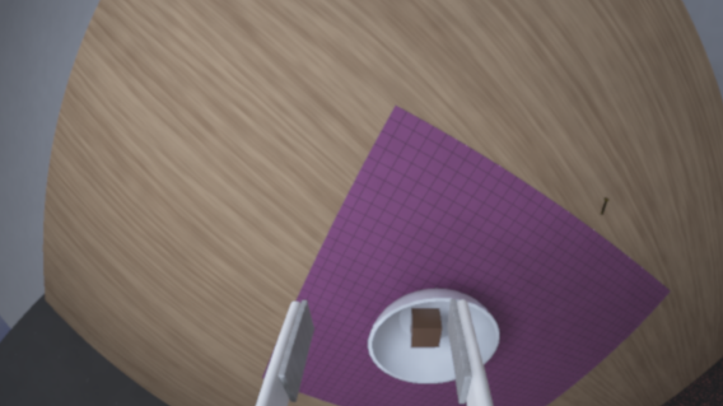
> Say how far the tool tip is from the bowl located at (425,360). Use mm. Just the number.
212
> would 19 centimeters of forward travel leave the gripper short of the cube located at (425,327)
No
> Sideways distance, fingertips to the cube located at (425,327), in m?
right 0.03
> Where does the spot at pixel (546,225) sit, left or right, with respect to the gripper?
right
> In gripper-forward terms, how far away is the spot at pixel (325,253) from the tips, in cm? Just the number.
13
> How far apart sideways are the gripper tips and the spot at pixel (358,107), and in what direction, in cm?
left 2
